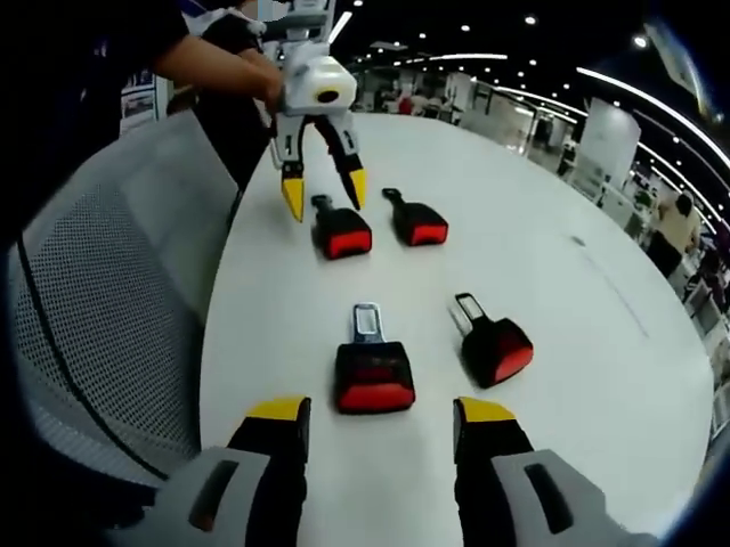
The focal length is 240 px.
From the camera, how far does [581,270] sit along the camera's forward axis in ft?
0.946

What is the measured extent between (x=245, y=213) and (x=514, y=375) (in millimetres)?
390

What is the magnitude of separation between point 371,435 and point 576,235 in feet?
1.775

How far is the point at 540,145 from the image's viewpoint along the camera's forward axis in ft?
11.064

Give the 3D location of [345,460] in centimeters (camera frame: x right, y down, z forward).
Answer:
(-1.8, 11.5, 12.3)

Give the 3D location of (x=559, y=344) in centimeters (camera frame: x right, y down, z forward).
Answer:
(19.5, 6.6, 19.2)

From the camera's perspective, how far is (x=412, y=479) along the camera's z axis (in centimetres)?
11.6

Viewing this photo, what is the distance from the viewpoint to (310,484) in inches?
4.26

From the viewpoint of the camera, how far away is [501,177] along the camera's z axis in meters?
0.547

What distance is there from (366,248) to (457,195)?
0.254 m

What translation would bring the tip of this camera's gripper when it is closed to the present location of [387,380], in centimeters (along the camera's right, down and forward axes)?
(0.5, -0.1, 1.6)

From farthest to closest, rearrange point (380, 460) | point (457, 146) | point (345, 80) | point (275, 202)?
point (457, 146) > point (275, 202) > point (345, 80) > point (380, 460)

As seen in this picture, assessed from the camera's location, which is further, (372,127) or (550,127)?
(550,127)

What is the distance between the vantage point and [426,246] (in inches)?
11.10

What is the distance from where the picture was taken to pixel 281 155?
0.726 feet

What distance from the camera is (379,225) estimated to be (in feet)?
1.012

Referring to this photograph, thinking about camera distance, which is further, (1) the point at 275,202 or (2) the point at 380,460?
(1) the point at 275,202

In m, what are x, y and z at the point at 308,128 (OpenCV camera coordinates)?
(-0.254, -0.605, 0.790)

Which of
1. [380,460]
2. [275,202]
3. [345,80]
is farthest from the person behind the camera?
[275,202]

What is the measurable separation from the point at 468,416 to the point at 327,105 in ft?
0.949

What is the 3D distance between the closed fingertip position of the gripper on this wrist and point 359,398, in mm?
20

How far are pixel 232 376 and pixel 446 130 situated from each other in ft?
4.233

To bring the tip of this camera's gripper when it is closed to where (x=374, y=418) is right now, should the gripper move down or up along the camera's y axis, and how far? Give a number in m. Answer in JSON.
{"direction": "down", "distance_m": 0.031}

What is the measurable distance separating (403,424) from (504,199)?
46.4 cm

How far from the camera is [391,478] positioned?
0.116 m

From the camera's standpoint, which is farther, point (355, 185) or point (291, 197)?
point (355, 185)

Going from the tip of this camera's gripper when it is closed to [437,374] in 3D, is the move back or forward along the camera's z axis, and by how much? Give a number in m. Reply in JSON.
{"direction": "forward", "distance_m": 0.046}
